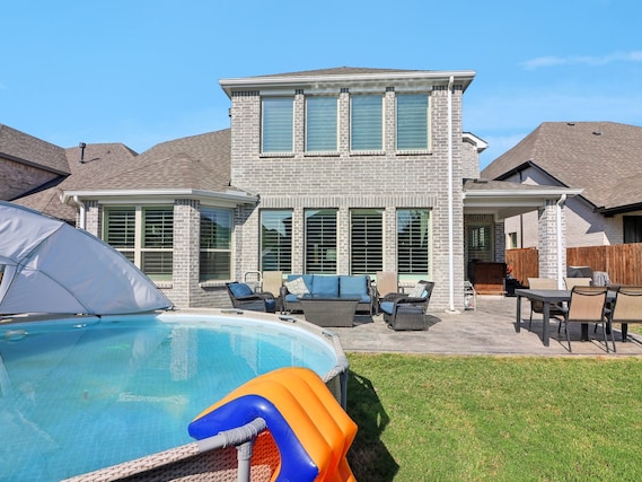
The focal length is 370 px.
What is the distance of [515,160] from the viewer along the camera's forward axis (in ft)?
82.0

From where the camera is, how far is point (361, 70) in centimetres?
1369

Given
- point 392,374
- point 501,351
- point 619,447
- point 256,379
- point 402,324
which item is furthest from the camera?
point 402,324

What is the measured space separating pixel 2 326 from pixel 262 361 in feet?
21.3

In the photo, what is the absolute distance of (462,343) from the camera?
7664mm

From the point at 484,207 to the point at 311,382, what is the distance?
13785 mm

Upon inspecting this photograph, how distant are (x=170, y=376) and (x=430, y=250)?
874 cm

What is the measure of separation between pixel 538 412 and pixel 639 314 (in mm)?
4465

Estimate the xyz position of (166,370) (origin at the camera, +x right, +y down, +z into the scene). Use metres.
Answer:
(-2.65, 2.23, 6.48)

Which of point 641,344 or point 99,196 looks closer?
point 641,344

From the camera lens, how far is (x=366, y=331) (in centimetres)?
898

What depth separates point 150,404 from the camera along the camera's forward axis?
512cm

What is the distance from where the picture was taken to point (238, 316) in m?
8.78

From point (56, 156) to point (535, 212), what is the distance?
29817 mm

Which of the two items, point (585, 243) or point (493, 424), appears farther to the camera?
point (585, 243)

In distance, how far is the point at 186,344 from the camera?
315 inches

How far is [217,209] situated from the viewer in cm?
1259

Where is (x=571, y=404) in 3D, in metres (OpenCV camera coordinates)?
(3.22, 2.10, 4.76)

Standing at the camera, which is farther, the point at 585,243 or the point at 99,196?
the point at 585,243

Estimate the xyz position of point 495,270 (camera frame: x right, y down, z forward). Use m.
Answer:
(7.73, 1.29, 16.42)

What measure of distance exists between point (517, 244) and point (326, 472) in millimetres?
24346

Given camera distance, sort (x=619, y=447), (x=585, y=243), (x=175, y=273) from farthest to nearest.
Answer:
(x=585, y=243) > (x=175, y=273) > (x=619, y=447)

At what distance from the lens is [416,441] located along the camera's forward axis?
12.6ft
